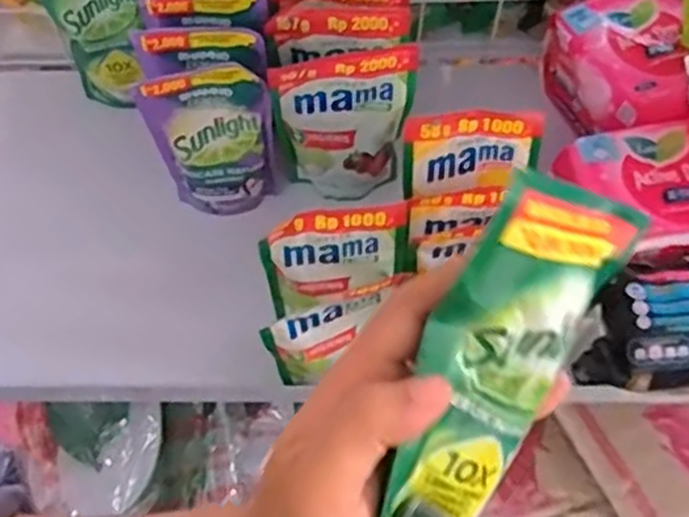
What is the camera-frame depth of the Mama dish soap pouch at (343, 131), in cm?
53.6
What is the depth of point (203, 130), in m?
0.522
